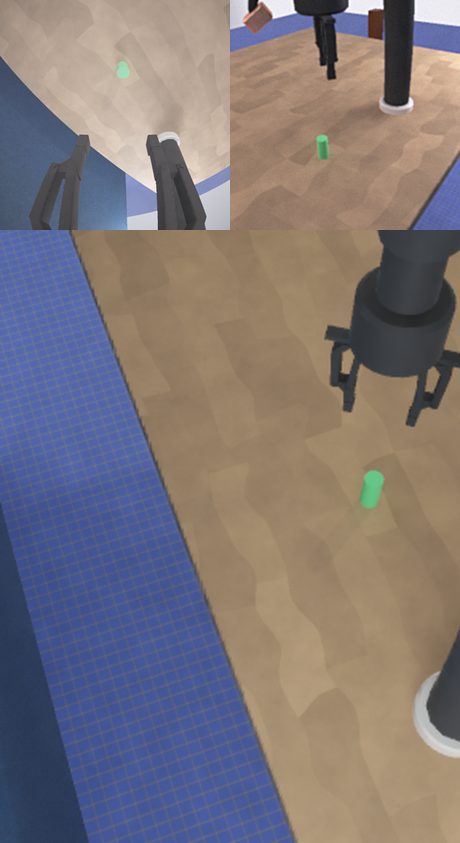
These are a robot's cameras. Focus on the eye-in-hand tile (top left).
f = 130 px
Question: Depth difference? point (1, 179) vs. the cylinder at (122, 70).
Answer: 7.9 centimetres

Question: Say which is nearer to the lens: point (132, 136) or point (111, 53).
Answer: point (111, 53)

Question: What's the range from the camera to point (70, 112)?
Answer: 34.1 centimetres

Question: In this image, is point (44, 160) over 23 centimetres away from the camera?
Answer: yes

